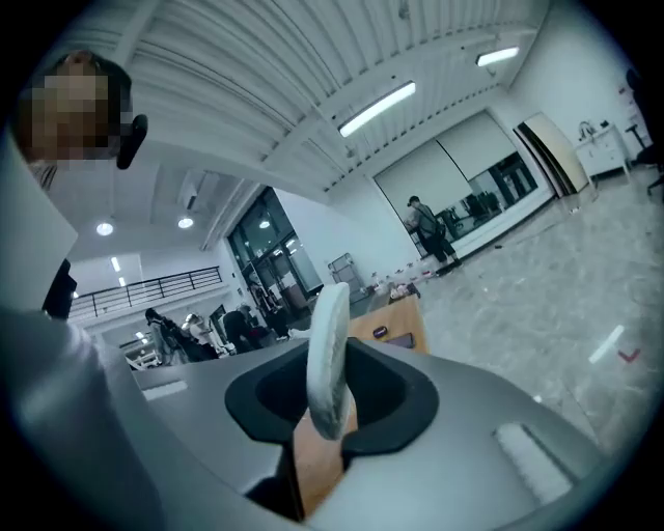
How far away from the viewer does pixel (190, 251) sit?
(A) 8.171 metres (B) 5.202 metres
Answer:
B
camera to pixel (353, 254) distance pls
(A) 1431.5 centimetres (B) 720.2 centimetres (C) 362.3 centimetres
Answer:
C
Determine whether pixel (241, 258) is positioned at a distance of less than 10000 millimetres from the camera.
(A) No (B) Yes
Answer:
B
